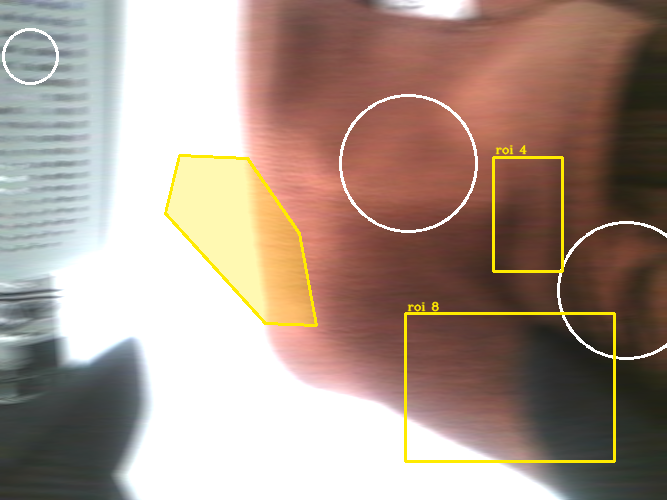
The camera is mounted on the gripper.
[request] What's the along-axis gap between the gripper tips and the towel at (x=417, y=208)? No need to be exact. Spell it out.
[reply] Three centimetres
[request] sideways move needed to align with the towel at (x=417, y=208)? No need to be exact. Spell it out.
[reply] Right: two centimetres
